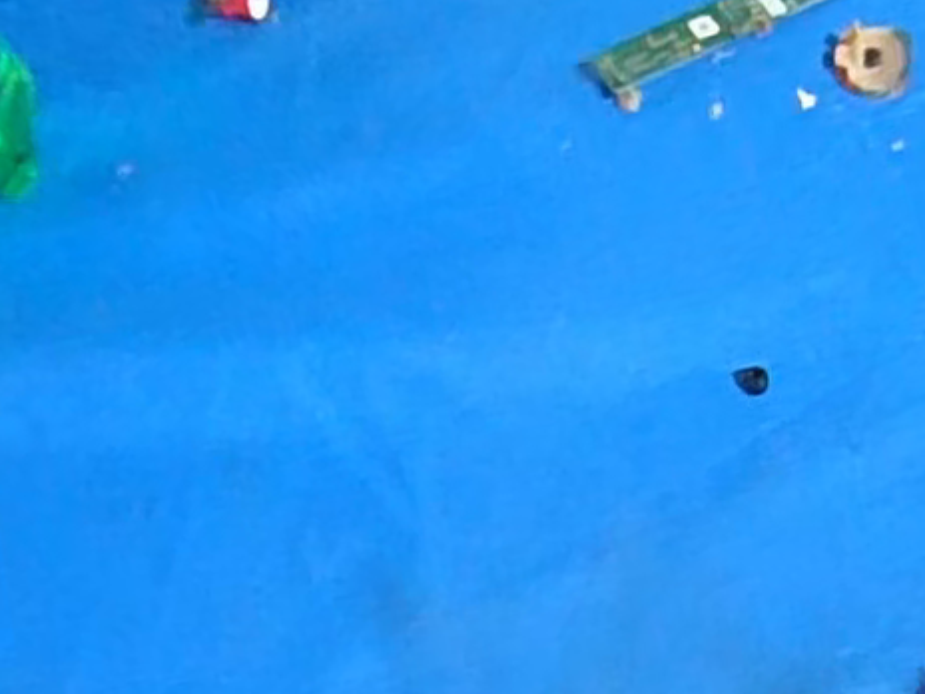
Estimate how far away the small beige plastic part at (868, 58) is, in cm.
45.0
